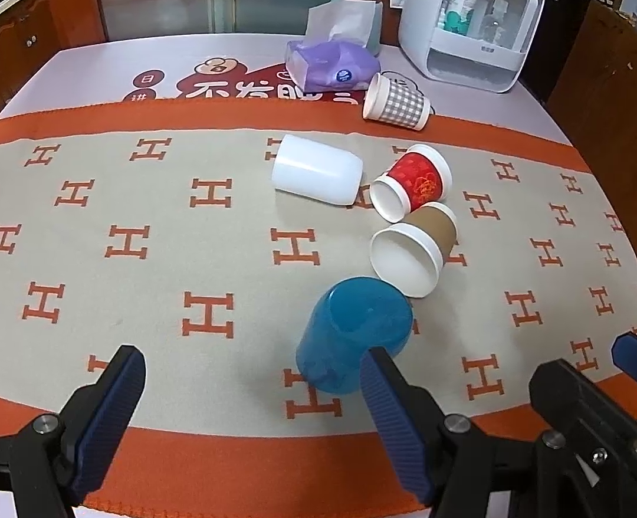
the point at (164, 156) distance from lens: 0.429 meters.
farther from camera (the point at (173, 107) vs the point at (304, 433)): The point at (173, 107).
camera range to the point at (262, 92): 0.543 meters.
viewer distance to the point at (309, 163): 0.382 meters.
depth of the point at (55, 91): 0.498 meters.
